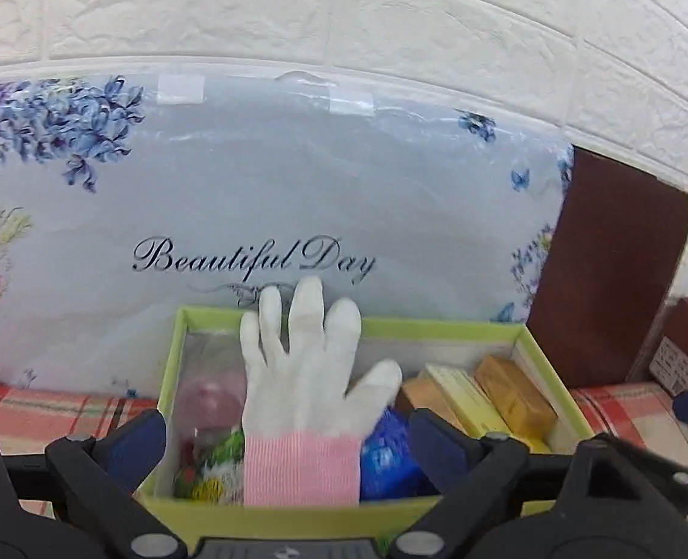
> Which one's further back, the pink cuff seen at (302,471) or the surface at (325,166)?
A) the pink cuff seen at (302,471) B) the surface at (325,166)
B) the surface at (325,166)
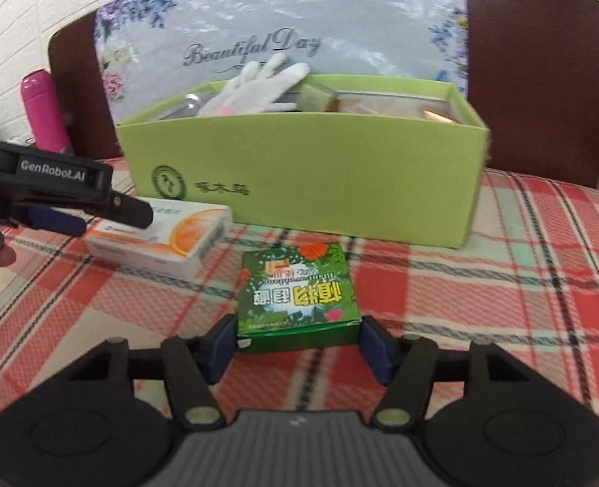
> Which one's further back, the light green carton seen at (305,170) or the white glove seen at (261,87)?
A) the light green carton B) the white glove
B) the white glove
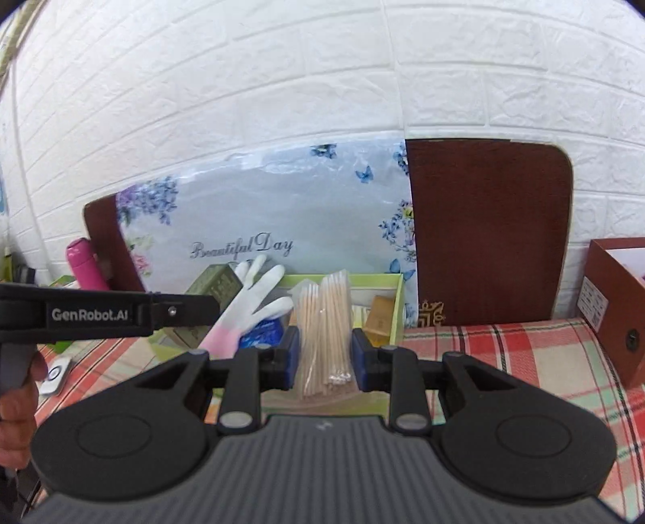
> Which one's further back, the pink bottle seen at (84,262) or the dark red-brown board seen at (488,234)?
A) the dark red-brown board B) the pink bottle
B) the pink bottle
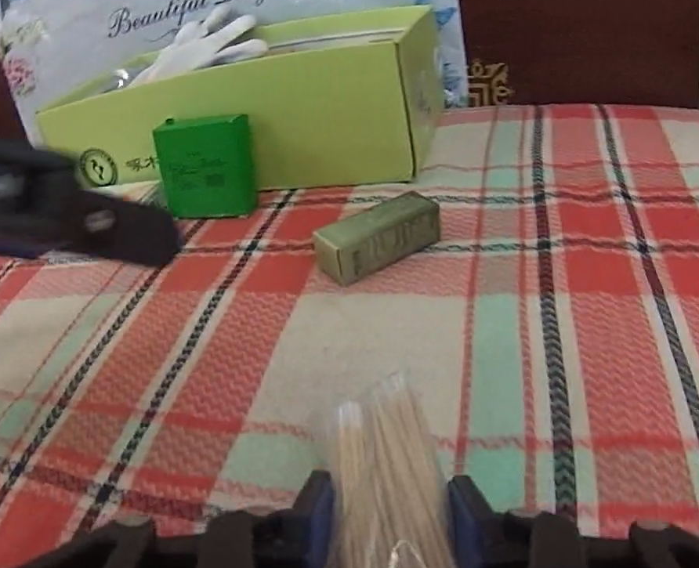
> Which one's further back, the surface at (209,56) or the surface at (175,265)?
A) the surface at (175,265) B) the surface at (209,56)
B) the surface at (209,56)
